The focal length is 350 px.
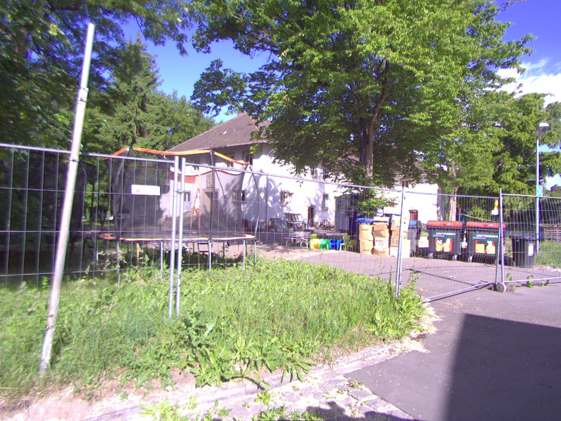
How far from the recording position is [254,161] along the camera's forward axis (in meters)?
31.0

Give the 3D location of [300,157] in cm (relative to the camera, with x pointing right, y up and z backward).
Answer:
(86, 218, -1484)

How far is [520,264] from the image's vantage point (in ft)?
36.5

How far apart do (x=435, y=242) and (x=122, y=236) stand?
10839mm

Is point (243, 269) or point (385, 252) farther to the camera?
point (385, 252)

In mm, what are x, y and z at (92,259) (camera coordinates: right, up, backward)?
(-4992, -1255, -9334)

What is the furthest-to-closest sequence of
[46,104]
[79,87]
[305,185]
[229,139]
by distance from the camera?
[305,185], [229,139], [46,104], [79,87]

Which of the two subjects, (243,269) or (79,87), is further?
(243,269)

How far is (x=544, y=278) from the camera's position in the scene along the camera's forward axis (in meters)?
8.01

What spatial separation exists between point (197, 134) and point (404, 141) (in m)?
26.5

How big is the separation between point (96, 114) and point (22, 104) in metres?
0.78

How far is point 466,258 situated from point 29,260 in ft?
43.7

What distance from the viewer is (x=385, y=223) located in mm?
13874

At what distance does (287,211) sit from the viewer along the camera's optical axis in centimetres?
3396

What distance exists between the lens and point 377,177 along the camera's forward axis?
1596 cm

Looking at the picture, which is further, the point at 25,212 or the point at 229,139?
the point at 229,139

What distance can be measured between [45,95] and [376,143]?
14.6m

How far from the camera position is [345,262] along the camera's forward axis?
10.8 meters

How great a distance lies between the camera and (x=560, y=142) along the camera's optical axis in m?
54.6

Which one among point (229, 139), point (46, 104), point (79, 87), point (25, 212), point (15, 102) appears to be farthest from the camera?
point (229, 139)

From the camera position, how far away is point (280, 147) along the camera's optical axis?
16.8m

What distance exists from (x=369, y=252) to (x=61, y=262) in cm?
1010

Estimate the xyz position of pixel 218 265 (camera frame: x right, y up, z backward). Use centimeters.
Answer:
(-147, -127, -831)
